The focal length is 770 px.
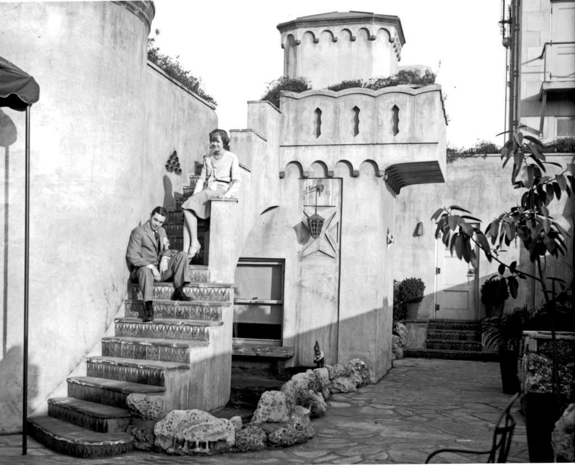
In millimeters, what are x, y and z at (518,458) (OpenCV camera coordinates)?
(2257, 2210, 7543)

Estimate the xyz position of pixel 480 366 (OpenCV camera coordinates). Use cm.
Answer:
(395, 273, 1575)

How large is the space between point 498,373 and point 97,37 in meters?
9.62

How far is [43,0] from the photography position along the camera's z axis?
30.1 ft

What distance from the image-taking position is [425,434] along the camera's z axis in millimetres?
8695

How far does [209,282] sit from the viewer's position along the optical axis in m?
10.0

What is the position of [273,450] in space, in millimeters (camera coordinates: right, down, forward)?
(-140, 2211, 7840)

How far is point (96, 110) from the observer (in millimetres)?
9562

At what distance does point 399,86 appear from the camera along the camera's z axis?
12508mm

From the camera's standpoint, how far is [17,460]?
286 inches

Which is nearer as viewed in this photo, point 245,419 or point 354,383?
point 245,419

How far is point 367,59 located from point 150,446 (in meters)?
18.6

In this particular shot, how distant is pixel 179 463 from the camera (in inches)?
287

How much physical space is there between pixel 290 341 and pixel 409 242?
7518 mm

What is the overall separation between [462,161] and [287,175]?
7.92 meters

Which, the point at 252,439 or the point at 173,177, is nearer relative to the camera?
the point at 252,439

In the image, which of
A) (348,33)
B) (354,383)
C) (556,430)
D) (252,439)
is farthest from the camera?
(348,33)

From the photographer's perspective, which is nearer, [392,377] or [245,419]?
[245,419]

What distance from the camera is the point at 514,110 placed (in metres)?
29.2

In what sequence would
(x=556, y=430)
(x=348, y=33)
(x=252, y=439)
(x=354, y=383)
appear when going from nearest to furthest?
(x=556, y=430), (x=252, y=439), (x=354, y=383), (x=348, y=33)

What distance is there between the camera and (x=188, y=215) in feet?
34.0

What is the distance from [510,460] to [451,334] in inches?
424

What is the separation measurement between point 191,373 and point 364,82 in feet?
48.4
